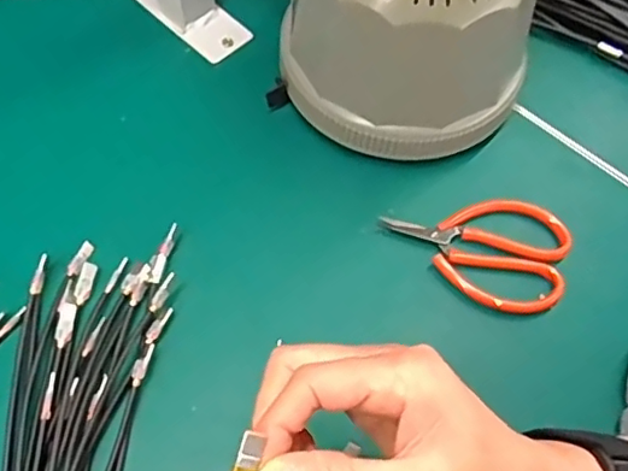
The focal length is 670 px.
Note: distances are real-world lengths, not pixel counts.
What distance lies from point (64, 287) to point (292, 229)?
140mm

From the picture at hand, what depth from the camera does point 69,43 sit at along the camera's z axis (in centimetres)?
49.3

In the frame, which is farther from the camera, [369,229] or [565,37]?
[565,37]

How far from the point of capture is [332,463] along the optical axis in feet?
0.726

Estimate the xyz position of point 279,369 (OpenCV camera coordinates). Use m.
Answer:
(-0.013, 0.050, 0.248)

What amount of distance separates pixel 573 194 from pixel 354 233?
0.496 ft

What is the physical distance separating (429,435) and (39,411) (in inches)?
8.88

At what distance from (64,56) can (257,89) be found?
0.454 feet

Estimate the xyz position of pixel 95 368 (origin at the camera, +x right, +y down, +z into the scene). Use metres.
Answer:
(-0.121, 0.074, 0.371)

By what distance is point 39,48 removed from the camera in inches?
19.25

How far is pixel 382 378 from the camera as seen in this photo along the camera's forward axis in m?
0.227

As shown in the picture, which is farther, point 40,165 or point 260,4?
point 260,4

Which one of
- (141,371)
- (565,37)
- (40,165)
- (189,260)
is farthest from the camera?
(565,37)

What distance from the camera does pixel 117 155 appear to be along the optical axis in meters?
0.450

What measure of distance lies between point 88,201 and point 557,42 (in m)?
0.353

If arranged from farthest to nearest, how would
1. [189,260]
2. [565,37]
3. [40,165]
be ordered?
1. [565,37]
2. [40,165]
3. [189,260]

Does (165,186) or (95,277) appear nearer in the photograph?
(95,277)

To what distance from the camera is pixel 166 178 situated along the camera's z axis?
1.452 ft

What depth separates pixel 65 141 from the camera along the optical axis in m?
0.454

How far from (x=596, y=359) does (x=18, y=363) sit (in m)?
0.338

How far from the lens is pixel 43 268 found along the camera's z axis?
1.308 ft

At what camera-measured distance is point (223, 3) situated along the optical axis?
1.686 ft

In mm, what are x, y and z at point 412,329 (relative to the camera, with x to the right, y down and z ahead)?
(60, 58, 407)
